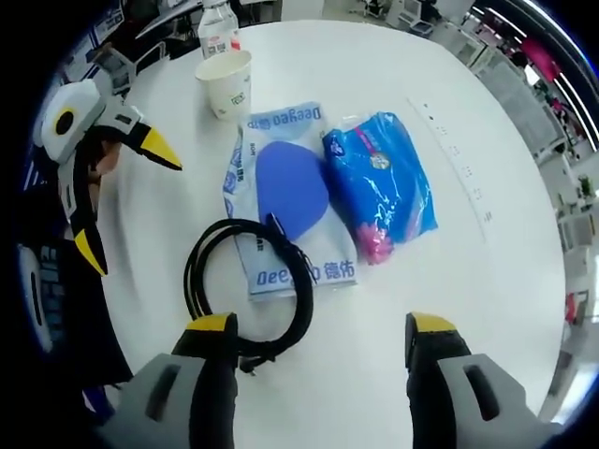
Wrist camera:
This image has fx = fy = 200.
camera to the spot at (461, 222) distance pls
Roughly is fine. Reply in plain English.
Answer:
From where the picture was taken, the spot at (461, 222) is about 23 cm away.
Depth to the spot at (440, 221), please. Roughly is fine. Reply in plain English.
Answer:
The camera sees the spot at (440, 221) at a depth of 23 cm.
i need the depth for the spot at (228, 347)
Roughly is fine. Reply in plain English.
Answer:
From where the picture was taken, the spot at (228, 347) is about 7 cm away.
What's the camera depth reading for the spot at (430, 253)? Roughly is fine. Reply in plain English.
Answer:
The spot at (430, 253) sits 21 cm from the camera.
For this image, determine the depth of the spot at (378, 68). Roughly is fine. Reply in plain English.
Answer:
The spot at (378, 68) lies at roughly 30 cm from the camera.
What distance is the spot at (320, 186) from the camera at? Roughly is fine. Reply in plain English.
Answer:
The spot at (320, 186) appears at a camera distance of 19 cm.
